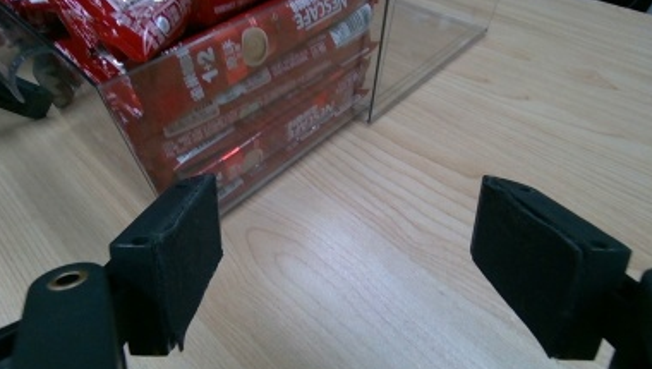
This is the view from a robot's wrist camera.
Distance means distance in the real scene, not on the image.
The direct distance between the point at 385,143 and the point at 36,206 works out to 0.206m.
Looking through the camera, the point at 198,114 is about 0.150m away.
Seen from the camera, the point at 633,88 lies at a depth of 0.300m.
